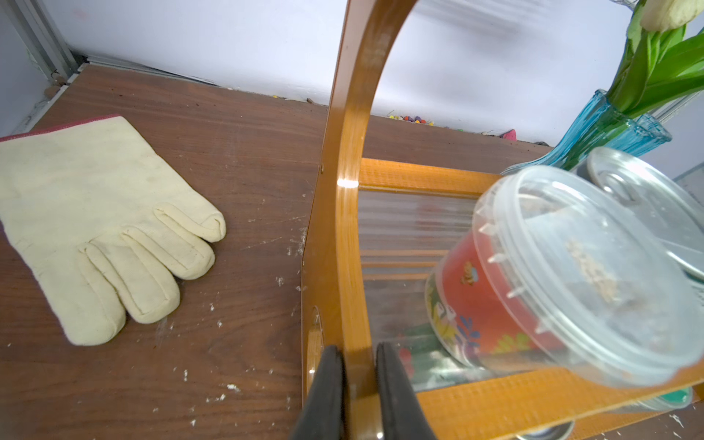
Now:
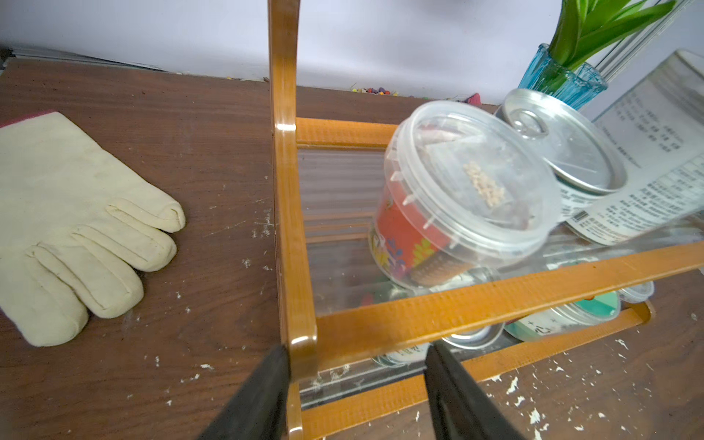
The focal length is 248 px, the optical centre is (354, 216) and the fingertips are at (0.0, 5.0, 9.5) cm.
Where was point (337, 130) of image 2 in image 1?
[388, 172]
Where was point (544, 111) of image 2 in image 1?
[629, 174]
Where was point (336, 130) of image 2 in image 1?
[386, 171]
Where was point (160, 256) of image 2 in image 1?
[199, 265]
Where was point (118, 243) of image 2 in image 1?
[162, 247]
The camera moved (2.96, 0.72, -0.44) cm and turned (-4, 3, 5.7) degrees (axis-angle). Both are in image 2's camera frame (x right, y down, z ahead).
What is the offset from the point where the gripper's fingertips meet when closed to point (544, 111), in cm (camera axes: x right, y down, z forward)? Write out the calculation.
Same point in image 1: (629, 174)
Lens distortion: small
Corrected for the turn = (629, 174) rotated by (4, -3, -5.7) degrees = (600, 133)
Shift in x = 600 − 544 = 56 px
Pixels from centre = 600 − 354 = 246 px
Depth = (focal length × move right − pixels from centre × move ahead) ÷ shift = (248 × 2.96 − 246 × (-0.44)) ÷ 56 = (734.08 − (-108.24)) ÷ 56 = 842.32 ÷ 56 = 15.0 cm
Right of the camera ≈ 11.5 cm
Down from the camera ≈ -6.0 cm
From the fingertips = (right, down, depth) − fingertips = (11.5, -6.0, 15.0) − (0.0, 5.0, 9.5) = (11.5, -11.0, 5.5) cm
Is that point where the fingertips would close? no
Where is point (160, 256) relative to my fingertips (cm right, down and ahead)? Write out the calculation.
Same point in image 1: (199, 265)
Lens distortion: small
Corrected for the turn = (199, 265) rotated by (4, -3, -5.7) degrees = (188, 265)
Shift in x = 188 − 160 = 28 px
Pixels from centre = 188 − 354 = -166 px
Depth = (focal length × move right − pixels from centre × move ahead) ÷ shift = (248 × 2.96 − (-166) × (-0.44)) ÷ 28 = (734.08 − 73.04) ÷ 28 = 661.04 ÷ 28 = 23.6 cm
Right of the camera ≈ -18.6 cm
Down from the camera ≈ 3.6 cm
From the fingertips = (right, down, depth) − fingertips = (-18.6, 3.6, 23.6) − (0.0, 5.0, 9.5) = (-18.6, -1.4, 14.1) cm
Is that point where the fingertips would close? no
